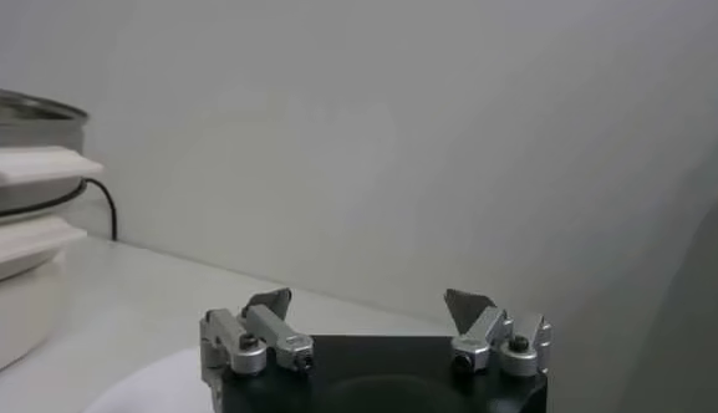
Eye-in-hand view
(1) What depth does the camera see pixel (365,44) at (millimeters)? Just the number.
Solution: 550
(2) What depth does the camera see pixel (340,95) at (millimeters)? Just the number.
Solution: 567
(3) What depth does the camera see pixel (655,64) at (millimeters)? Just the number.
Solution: 516
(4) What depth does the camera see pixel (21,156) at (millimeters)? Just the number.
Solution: 279
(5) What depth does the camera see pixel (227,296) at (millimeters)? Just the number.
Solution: 551
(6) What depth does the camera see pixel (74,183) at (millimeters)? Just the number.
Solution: 374
